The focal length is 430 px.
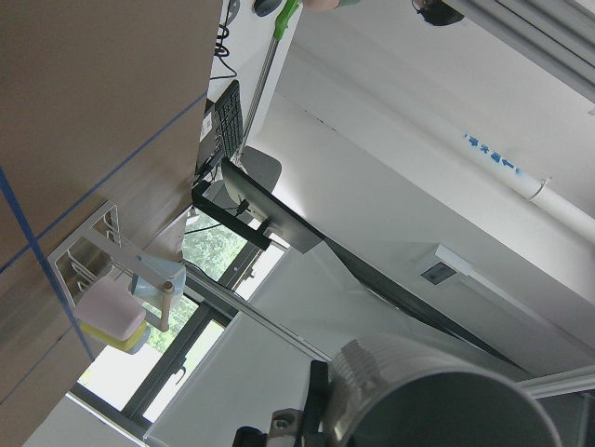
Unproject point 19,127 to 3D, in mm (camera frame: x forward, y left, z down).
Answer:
(427, 277, -98)

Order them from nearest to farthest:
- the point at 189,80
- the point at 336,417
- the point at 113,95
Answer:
the point at 336,417, the point at 113,95, the point at 189,80

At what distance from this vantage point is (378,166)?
2419 millimetres

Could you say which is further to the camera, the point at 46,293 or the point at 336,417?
the point at 46,293

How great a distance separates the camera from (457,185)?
245.4 centimetres

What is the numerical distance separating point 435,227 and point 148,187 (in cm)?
204.5

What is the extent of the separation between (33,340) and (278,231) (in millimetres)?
725

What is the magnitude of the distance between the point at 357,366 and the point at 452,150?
2518 millimetres

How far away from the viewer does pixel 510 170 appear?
2.436 meters

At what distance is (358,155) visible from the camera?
2.444m

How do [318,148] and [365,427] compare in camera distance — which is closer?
[365,427]

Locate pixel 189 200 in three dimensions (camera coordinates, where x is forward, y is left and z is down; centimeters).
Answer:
(112.7, 28.3, -6.6)

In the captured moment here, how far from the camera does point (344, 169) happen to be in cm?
258.3

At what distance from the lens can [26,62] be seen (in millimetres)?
388

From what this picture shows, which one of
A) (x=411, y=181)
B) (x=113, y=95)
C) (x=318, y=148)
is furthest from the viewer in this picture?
(x=318, y=148)

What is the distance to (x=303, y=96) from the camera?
7.987ft

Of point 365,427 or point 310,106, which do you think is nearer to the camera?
point 365,427

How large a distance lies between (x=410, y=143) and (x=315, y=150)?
55.1 cm

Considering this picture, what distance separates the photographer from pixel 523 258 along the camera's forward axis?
2373mm

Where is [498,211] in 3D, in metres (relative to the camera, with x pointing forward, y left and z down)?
(2.453, -1.139, -0.080)

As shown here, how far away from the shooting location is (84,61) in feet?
1.495

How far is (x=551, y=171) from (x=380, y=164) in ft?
3.814

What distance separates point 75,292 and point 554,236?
8.314 ft
